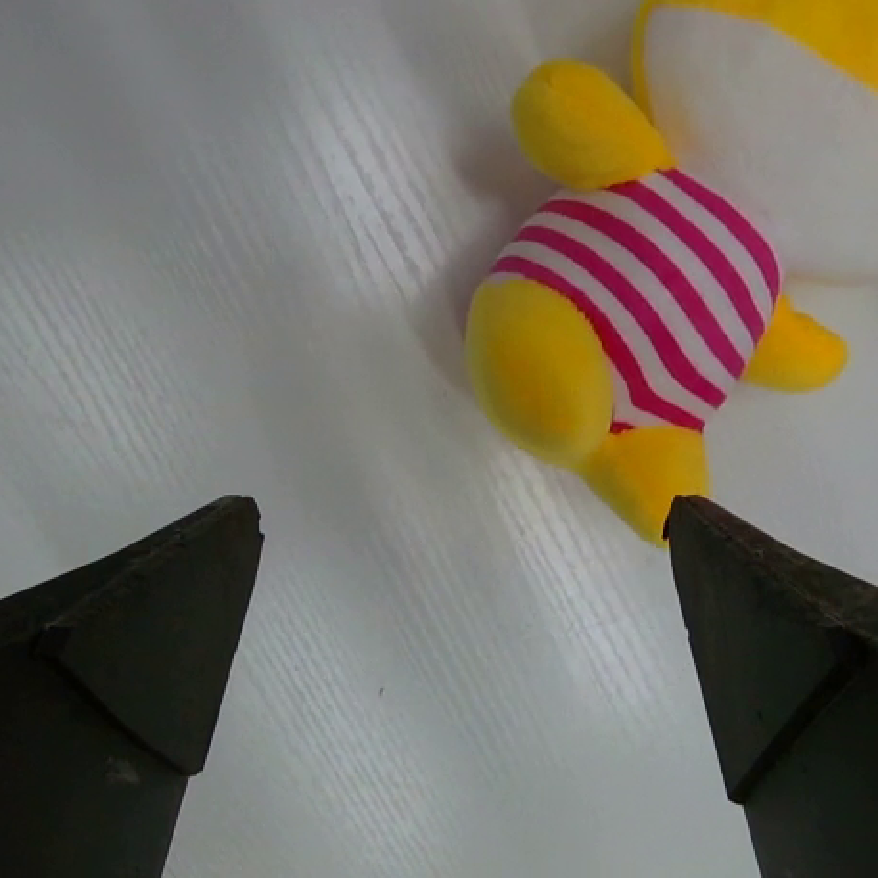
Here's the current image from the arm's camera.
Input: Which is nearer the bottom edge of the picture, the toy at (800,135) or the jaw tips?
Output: The jaw tips are closer to the bottom edge than the toy at (800,135).
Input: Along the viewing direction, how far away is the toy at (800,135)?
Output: Approximately 0.180 m.
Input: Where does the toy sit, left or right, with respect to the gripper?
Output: Right, judging by the image.
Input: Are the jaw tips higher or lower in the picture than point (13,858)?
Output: In the picture, the jaw tips appear higher than point (13,858).
